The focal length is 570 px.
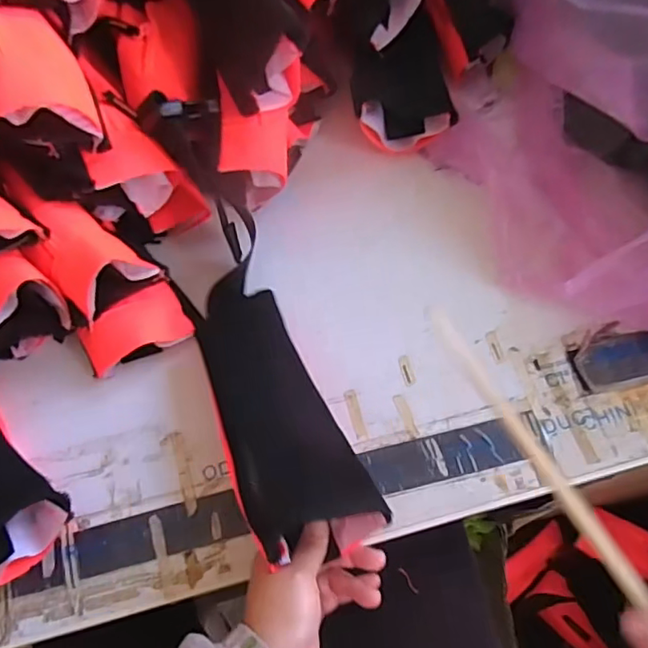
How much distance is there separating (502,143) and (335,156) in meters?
0.171

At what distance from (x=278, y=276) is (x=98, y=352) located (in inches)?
6.97

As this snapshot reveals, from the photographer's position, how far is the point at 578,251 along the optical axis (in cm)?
53.0

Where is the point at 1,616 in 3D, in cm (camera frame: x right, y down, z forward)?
(-25.0, 22.7, 40.5)

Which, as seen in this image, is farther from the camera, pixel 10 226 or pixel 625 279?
pixel 625 279

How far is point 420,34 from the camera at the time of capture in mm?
590

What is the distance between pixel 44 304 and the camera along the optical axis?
0.456 metres

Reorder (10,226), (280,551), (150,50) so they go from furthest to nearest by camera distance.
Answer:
(150,50) > (10,226) > (280,551)

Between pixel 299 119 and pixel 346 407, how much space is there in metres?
0.314

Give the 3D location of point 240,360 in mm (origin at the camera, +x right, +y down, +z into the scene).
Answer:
(-71, 34, 474)

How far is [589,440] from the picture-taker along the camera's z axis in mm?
474

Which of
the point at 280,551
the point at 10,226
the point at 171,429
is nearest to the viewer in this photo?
the point at 280,551

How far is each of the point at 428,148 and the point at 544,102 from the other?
0.128m

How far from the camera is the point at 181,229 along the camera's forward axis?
1.857 ft

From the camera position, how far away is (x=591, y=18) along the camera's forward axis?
1.622 feet

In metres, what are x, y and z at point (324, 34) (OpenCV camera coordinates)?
(-0.002, -0.280, 0.608)

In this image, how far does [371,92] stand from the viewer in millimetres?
597

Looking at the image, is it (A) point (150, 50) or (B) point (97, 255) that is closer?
(B) point (97, 255)

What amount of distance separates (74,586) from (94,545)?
3.3 cm

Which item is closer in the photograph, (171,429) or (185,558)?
(185,558)

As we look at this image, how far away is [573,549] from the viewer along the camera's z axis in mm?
969

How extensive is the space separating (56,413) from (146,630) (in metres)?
0.233

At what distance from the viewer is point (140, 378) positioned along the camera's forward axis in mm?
499
